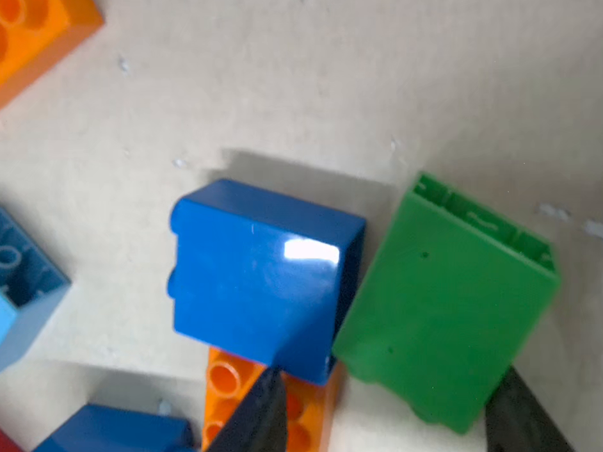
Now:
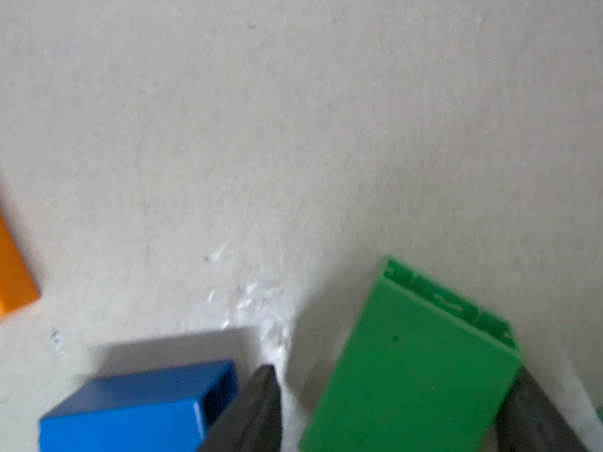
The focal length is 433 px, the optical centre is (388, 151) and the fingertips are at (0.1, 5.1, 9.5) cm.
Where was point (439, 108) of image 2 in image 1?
out of view
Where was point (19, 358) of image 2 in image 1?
[91, 89]
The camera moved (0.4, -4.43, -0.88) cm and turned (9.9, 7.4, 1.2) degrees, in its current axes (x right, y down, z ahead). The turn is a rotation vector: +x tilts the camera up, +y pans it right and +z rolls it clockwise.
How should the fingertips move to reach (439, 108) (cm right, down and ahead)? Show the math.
In image 1: out of view, so can't triangulate
Depth: about 9.6 cm
Right of the camera = (x - centre x) * depth / focal length = (439 - 388) * 9.6 / 433 = 1.1 cm
Down from the camera = (y - centre y) * depth / focal length = (108 - 151) * 9.6 / 433 = -1.0 cm
From the fingertips = (right, down, depth) - fingertips = (1.1, -1.0, 9.6) - (0.1, 5.1, 9.5) = (1.0, -6.1, 0.1) cm
Between the fingers? no
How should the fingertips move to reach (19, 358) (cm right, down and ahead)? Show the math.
In image 1: (91, 89)
Lens distortion: small, but non-square pixels can throw off triangulation
Depth: about 11.1 cm
Right of the camera: about -9.5 cm
Down from the camera: about 5.0 cm
From the fingertips = (right, down, depth) - fingertips = (-9.5, 5.0, 11.1) - (0.1, 5.1, 9.5) = (-9.6, -0.1, 1.6) cm
Between the fingers? no
